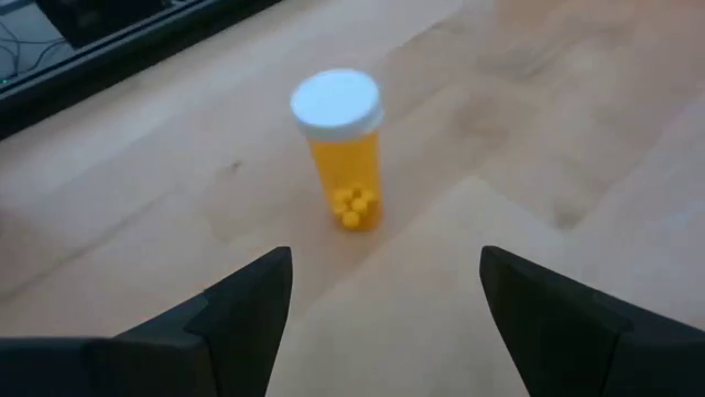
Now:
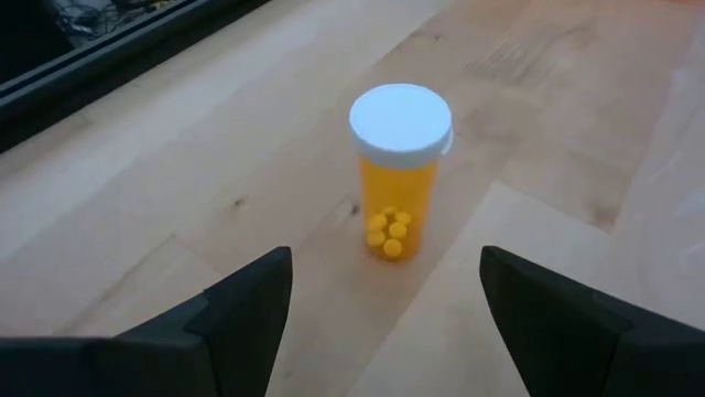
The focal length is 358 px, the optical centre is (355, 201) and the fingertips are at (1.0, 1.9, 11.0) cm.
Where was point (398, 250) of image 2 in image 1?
[355, 222]
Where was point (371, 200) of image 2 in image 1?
[323, 171]
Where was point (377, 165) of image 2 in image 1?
[316, 140]
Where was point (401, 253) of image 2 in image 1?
[358, 225]
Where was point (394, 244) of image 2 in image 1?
[354, 216]
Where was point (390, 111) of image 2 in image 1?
[326, 93]
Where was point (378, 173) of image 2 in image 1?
[320, 147]
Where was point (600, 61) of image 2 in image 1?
[623, 62]
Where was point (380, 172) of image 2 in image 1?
[321, 146]
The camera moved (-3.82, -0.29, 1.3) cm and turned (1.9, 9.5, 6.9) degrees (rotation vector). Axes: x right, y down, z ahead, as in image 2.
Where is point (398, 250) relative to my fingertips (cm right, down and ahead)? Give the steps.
In image 1: (355, 222)
Lens distortion: small
With the camera's turn undone = (355, 222) rotated by (-1.9, -9.5, -6.9) degrees = (298, 238)
Shift in x = 298 − 398 = -100 px
Pixels from centre = 298 − 355 = -57 px
Depth = (focal length × move right − pixels from centre × move ahead) / shift = (358 × (-3.82) − (-57) × 1.3) / (-100) = (-1367.56 − (-74.1)) / (-100) = -1293.46 / (-100) = 12.9 cm
Right of the camera = (x − centre x) × depth / focal length = (398 − 355) × 12.9 / 358 = 1.5 cm
Down from the camera = (y − centre y) × depth / focal length = (250 − 201) × 12.9 / 358 = 1.8 cm
Offset = (right, down, depth) − fingertips = (1.5, 1.8, 12.9) − (1.0, 1.9, 11.0) = (0.5, -0.1, 1.9) cm
Between the fingers? no
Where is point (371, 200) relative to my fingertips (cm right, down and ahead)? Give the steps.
In image 1: (323, 171)
Lens distortion: small
With the camera's turn undone = (323, 171) rotated by (-1.9, -9.5, -6.9) degrees = (259, 190)
Shift in x = 259 − 371 = -112 px
Pixels from centre = 259 − 355 = -96 px
Depth = (focal length × move right − pixels from centre × move ahead) / shift = (358 × (-3.82) − (-96) × 1.3) / (-112) = (-1367.56 − (-124.8)) / (-112) = -1242.76 / (-112) = 11.1 cm
Right of the camera = (x − centre x) × depth / focal length = (371 − 355) × 11.1 / 358 = 0.5 cm
Down from the camera = (y − centre y) × depth / focal length = (200 − 201) × 11.1 / 358 = 0.0 cm
Offset = (right, down, depth) − fingertips = (0.5, 0.0, 11.1) − (1.0, 1.9, 11.0) = (-0.5, -1.9, 0.1) cm
Between the fingers? maybe
